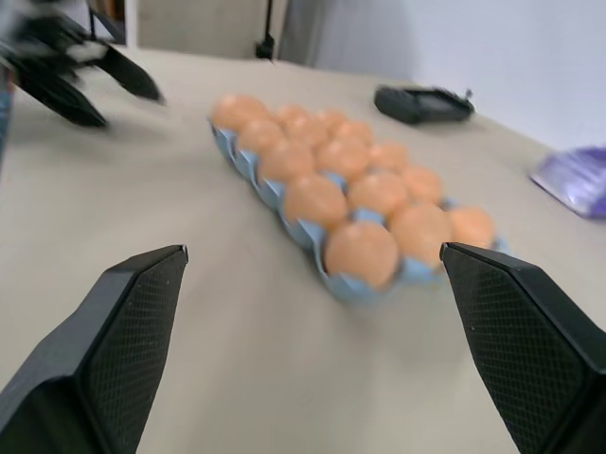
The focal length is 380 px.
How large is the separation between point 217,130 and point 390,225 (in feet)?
0.569

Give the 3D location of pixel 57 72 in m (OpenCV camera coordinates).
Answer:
(-0.191, -0.122, 0.294)

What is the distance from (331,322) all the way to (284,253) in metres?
0.067

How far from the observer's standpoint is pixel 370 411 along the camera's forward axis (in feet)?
0.560

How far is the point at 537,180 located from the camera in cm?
49.5

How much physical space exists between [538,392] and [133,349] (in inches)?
2.85

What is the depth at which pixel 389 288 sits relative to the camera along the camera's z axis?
211 mm

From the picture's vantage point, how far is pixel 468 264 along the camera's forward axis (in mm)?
91

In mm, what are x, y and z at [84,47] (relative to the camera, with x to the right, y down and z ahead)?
(-177, -148, 307)

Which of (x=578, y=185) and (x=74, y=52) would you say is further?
(x=578, y=185)

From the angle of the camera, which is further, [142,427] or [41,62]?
[41,62]

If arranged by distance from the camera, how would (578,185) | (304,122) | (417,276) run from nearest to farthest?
(417,276) < (304,122) < (578,185)

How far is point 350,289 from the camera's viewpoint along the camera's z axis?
201 millimetres

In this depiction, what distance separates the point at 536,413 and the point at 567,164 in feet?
1.710

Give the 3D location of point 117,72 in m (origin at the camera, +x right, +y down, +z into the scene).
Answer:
(-0.160, -0.137, 0.330)

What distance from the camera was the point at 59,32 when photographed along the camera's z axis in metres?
0.289

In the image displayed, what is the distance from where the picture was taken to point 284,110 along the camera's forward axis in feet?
1.170

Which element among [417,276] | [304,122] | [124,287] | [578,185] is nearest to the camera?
[124,287]

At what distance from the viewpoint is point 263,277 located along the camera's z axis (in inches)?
9.58

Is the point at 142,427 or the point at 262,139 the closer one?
the point at 142,427

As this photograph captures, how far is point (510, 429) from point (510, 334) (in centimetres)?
1.8

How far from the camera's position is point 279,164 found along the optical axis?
262 mm
